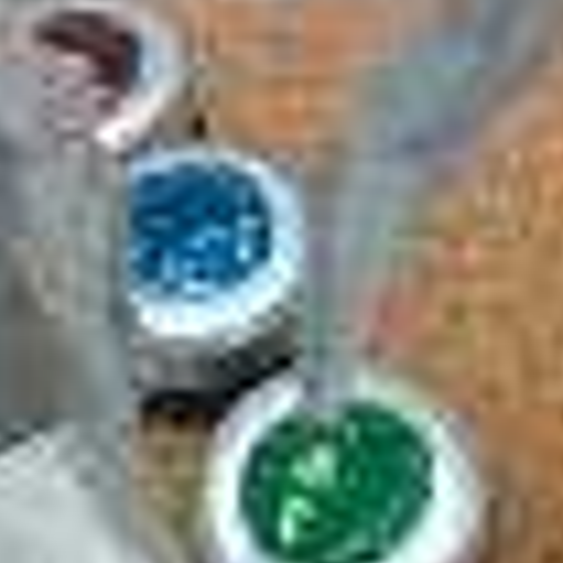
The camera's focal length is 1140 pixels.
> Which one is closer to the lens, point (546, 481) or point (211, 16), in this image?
That's point (546, 481).
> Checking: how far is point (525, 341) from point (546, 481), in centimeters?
Around 4.2 cm, point to point.
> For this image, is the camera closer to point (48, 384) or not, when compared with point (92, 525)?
no
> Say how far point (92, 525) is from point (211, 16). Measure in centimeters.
46.0 cm or so.
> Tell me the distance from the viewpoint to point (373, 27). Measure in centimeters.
Roughly 38.9 cm from the viewpoint.
